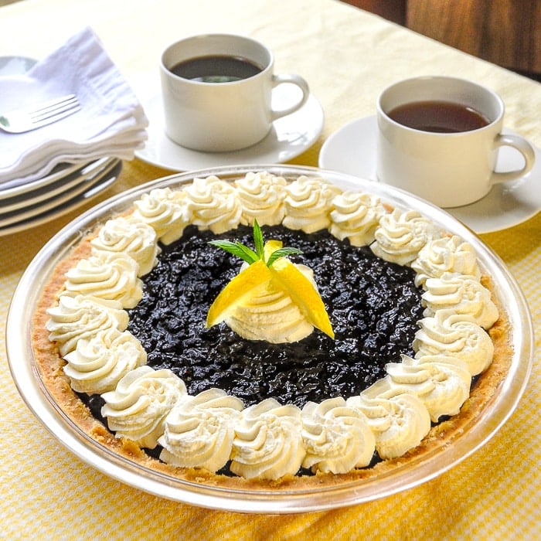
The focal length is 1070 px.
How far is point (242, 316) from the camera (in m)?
0.59
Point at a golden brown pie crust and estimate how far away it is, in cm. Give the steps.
Position in the image: (236, 482)
Edge pixels: (43, 382), (472, 420)
Size in the image = √((472 - 43)² + (420 - 382)²) = 431 px
Actual size ≈ 22.0 cm
Depth = focal length × actual size / size in the image = 1070 × 22.0 / 431 = 54.6 cm
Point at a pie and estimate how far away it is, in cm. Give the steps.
Position in the image: (272, 333)
Edge pixels: (36, 333), (508, 337)
Size in the image = √((508 - 36)² + (337 - 333)²) = 472 px
Actual size ≈ 25.7 cm
Depth = focal length × actual size / size in the image = 1070 × 25.7 / 472 = 58.3 cm
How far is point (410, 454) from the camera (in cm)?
52.8
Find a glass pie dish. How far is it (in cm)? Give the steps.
Position in the image: (296, 494)
Edge pixels: (10, 355), (524, 382)
Size in the image = √((524 - 10)² + (382 - 355)²) = 515 px
Actual size ≈ 25.9 cm
Depth = focal length × actual size / size in the image = 1070 × 25.9 / 515 = 53.8 cm
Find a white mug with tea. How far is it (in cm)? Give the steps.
Position in the image: (443, 140)
Edge pixels: (378, 117), (529, 169)
Size in the image = √((529 - 378)² + (169 - 117)²) = 160 px
Actual size ≈ 10.4 cm
Depth = focal length × actual size / size in the image = 1070 × 10.4 / 160 = 69.5 cm
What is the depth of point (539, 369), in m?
0.61
